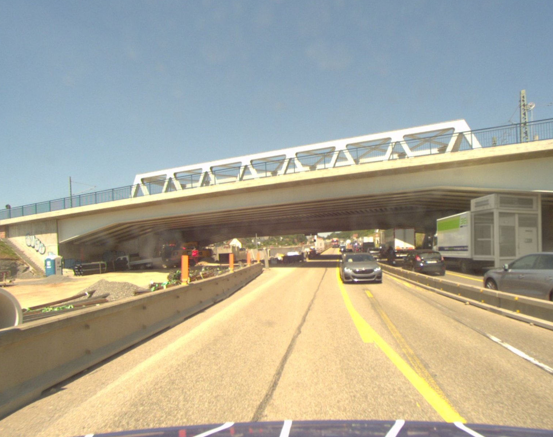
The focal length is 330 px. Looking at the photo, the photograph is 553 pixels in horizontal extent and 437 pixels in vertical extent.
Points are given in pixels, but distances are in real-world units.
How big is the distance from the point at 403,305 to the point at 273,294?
16.7 feet

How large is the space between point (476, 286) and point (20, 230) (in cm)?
4854

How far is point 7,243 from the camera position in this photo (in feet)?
131

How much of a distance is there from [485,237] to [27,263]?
4424 cm

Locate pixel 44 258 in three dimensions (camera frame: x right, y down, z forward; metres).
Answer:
(-27.09, 4.87, 39.59)

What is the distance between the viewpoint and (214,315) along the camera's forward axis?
8.65 meters

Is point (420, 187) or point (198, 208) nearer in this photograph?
point (420, 187)

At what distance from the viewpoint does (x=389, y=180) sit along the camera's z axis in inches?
972

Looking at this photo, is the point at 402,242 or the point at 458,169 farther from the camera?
the point at 402,242

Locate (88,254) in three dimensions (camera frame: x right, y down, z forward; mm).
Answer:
(-23984, 4728, 43166)

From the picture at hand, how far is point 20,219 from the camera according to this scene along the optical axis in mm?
40456

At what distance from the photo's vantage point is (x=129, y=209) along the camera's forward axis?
35111mm

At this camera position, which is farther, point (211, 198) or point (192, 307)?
point (211, 198)

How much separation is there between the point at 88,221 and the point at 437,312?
3871 centimetres

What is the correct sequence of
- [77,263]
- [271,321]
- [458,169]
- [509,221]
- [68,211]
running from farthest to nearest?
[77,263], [68,211], [458,169], [509,221], [271,321]

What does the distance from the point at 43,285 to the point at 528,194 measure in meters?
36.2

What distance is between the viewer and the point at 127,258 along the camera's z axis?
42737 millimetres

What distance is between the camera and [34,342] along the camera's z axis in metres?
3.60

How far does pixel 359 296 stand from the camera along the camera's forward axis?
38.1 feet

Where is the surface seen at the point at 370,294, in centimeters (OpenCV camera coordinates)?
(356, 285, 1208)

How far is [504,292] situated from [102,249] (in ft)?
155

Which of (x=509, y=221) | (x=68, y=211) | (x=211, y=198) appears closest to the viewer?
(x=509, y=221)

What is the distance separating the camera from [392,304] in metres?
9.81
